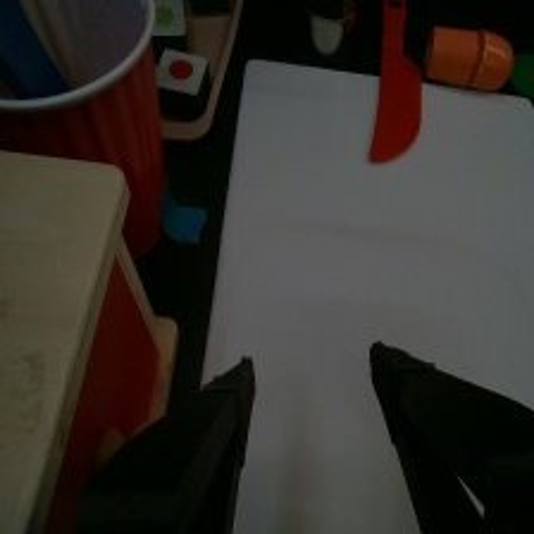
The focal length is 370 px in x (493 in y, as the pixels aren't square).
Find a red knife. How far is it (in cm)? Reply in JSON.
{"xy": [399, 103], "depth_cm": 31.9}
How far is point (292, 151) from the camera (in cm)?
29.1
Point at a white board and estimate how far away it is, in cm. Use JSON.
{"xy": [456, 253], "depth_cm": 26.7}
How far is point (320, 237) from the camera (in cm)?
26.2
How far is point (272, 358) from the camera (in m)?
0.226
